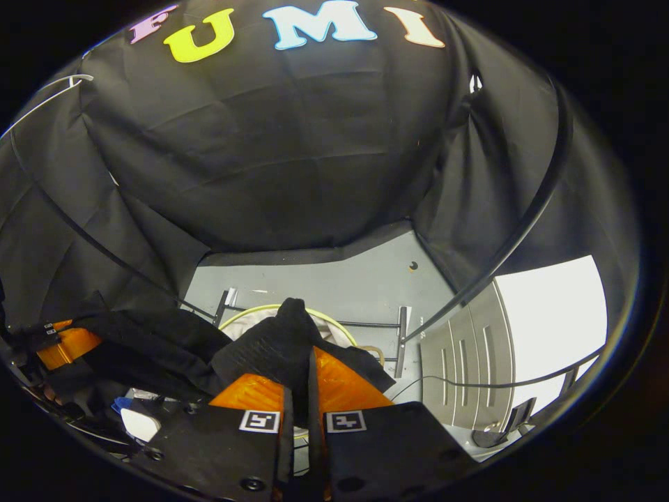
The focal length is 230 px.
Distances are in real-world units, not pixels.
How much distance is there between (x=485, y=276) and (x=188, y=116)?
3.243 feet

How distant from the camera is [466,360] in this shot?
44.8 centimetres

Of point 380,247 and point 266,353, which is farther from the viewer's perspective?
point 380,247

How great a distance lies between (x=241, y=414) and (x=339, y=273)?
1.081 meters

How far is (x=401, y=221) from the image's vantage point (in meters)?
1.200

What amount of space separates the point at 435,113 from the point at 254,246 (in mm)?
1082

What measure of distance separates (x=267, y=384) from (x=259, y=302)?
1074 mm

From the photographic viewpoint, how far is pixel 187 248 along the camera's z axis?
96.4cm

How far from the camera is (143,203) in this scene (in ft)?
2.349

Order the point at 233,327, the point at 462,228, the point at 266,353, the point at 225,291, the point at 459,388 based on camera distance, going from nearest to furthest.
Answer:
the point at 266,353, the point at 459,388, the point at 233,327, the point at 462,228, the point at 225,291

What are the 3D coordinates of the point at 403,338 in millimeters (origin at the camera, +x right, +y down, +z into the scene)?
(319, 435, 898)

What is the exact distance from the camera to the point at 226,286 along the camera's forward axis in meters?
1.088

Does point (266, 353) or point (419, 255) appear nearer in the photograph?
point (266, 353)

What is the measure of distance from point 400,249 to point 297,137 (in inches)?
31.92

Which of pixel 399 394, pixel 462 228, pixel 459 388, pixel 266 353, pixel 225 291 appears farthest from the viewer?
pixel 225 291

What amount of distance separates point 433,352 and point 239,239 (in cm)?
102.6

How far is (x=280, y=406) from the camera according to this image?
0.070 m

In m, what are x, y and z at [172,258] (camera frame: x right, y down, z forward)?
(-0.796, 0.038, 0.893)

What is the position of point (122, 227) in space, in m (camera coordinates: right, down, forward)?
(-0.885, -0.124, 0.622)

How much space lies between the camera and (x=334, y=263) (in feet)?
3.821

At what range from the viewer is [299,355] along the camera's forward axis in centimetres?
11.3

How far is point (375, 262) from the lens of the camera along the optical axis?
114.3 cm

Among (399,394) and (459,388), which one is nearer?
(459,388)
